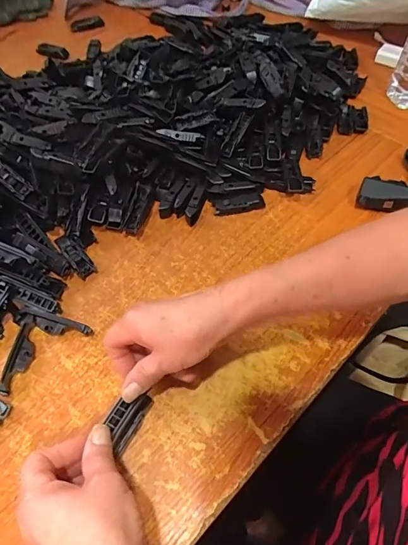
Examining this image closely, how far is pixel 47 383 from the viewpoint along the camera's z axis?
0.374 metres

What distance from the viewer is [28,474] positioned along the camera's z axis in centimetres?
27.3

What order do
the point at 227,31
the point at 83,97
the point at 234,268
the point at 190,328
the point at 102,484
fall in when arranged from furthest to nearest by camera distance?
1. the point at 227,31
2. the point at 83,97
3. the point at 234,268
4. the point at 190,328
5. the point at 102,484

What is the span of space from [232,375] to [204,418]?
4.9 centimetres

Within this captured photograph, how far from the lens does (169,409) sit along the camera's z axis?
0.359 metres

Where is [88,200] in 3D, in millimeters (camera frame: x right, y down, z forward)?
(-145, -90, 477)

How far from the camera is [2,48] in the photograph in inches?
28.79

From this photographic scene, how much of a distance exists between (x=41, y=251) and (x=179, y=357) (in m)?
0.224

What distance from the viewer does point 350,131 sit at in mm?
570

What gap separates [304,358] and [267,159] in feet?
0.896

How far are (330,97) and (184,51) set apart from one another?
0.268 m

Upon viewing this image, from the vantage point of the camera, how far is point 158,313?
1.031 ft

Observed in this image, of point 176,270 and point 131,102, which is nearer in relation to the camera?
point 176,270

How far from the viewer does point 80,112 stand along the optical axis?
48.9cm

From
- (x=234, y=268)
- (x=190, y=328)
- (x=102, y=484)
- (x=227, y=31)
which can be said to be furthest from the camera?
(x=227, y=31)

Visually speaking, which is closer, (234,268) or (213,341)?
(213,341)

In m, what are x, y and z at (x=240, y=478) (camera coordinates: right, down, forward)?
(0.031, 0.177, 0.327)

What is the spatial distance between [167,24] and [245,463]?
0.777m

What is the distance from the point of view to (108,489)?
0.842 ft

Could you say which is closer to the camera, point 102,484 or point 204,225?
point 102,484

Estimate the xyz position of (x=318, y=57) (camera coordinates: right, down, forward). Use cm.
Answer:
(19.3, -36.1, 63.8)

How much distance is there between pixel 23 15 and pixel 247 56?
1.619 feet

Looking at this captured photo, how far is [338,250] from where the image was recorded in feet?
1.007
